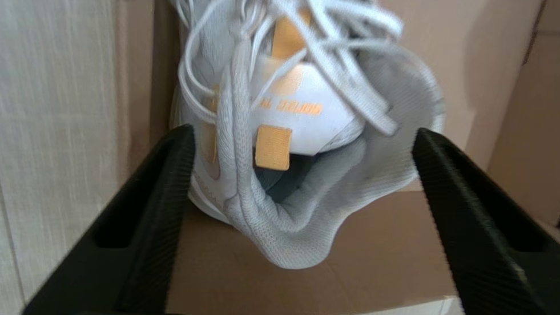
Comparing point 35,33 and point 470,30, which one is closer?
point 35,33

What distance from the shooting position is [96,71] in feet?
0.726

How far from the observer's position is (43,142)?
0.226 meters

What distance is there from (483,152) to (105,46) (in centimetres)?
31.1

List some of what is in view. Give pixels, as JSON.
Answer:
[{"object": "shoe", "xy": [297, 59]}]

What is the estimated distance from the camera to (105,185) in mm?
254

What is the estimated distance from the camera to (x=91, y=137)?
0.238m

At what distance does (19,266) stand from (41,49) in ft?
0.482

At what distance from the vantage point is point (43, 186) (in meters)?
0.236

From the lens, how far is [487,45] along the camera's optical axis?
289 mm

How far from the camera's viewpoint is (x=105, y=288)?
0.067 m

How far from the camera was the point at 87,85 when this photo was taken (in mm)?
223

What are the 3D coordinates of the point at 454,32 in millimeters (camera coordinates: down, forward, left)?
(-93, 274, -129)

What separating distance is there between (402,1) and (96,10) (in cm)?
19.2

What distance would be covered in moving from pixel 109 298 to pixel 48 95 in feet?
0.640

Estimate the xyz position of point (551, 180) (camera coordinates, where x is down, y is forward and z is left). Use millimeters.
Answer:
(18, 289, -210)
